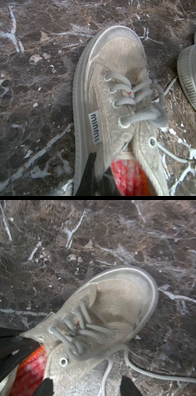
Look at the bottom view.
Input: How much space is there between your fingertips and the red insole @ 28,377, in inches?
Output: 3.5 in.
